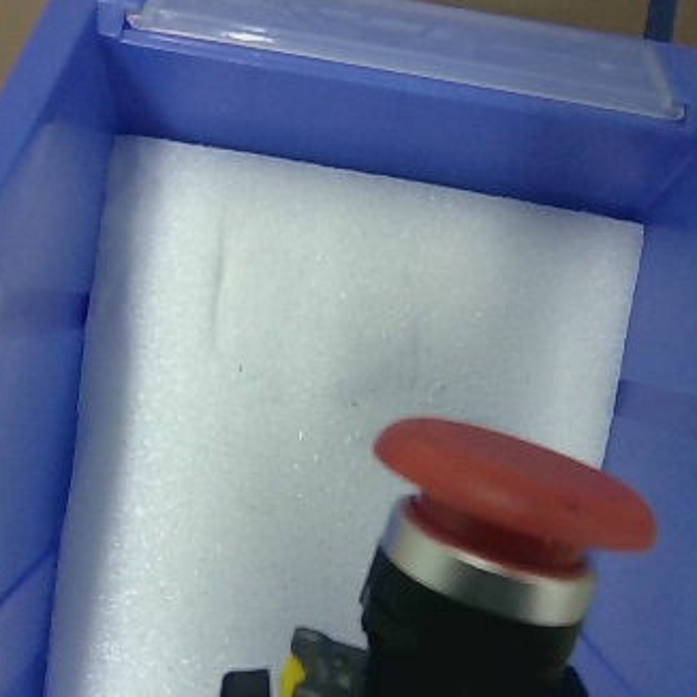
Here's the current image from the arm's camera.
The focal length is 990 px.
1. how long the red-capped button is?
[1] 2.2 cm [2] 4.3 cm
[2]
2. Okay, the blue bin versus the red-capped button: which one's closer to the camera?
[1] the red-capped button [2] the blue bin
[1]
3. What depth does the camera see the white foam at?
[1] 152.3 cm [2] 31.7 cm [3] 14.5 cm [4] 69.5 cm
[2]
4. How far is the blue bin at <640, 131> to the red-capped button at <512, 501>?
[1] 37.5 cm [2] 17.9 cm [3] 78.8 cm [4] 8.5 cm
[2]
